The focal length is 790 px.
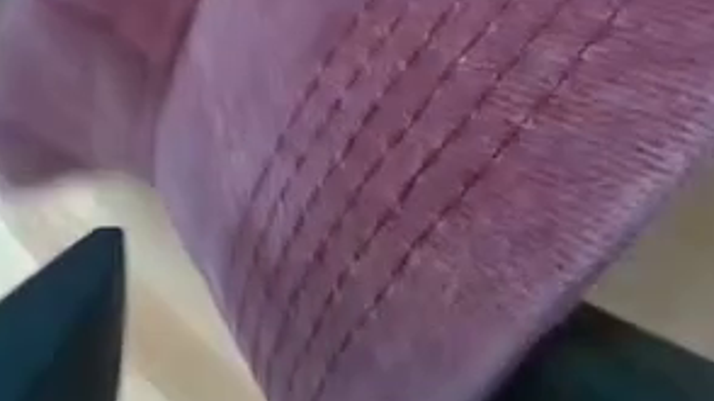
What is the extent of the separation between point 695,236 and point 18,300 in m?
0.10

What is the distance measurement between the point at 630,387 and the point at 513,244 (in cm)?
1.6

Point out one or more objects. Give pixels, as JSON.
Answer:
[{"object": "brim", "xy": [452, 164]}]

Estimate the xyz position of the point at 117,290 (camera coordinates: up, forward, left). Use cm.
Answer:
(-1.0, 8.9, 2.8)

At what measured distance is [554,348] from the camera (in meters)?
0.08

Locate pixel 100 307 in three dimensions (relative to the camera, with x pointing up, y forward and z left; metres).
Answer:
(-0.011, 0.081, 0.027)

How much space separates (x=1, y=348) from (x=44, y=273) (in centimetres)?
2.0

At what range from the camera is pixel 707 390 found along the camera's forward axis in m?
0.07

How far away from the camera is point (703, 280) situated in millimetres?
136

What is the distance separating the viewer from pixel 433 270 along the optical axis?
0.09 m

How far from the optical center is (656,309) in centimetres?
14.1

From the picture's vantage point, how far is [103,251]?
0.09 m

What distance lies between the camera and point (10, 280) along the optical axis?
1.095ft

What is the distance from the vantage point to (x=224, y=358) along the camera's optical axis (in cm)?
22.7
